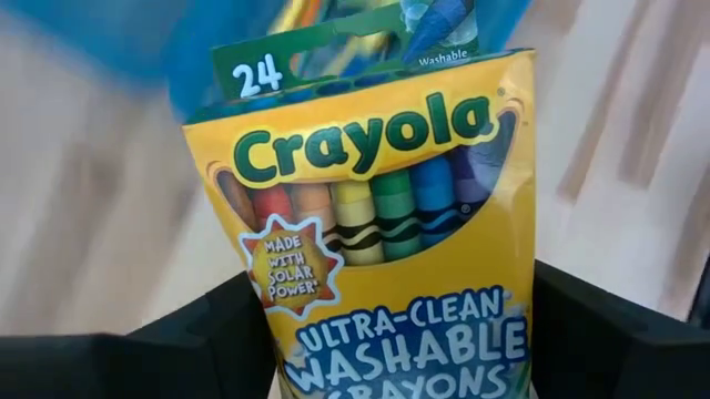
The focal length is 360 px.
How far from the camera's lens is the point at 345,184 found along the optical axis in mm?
70

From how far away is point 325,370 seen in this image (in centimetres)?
7.8

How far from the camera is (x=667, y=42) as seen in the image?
9.51 inches

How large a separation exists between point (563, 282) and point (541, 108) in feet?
0.613

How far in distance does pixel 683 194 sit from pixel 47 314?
15.91 inches

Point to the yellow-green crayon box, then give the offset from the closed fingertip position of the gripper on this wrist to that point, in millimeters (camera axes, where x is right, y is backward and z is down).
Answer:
[377, 223], offset (-6, 38, -15)

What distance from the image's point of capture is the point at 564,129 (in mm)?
233

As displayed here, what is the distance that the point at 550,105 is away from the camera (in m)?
0.233

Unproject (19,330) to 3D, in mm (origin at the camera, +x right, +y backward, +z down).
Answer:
(-193, -202, 73)

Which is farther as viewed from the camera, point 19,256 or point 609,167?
point 609,167

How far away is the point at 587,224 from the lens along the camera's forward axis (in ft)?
0.762

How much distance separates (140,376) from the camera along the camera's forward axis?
1.62 inches

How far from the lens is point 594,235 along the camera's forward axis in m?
0.232

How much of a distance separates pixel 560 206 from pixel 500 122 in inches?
7.63

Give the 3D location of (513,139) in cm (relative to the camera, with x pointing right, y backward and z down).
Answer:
(3.0, -7.0, -1.2)

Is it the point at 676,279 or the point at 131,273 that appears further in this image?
the point at 676,279

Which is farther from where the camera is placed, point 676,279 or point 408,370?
point 676,279
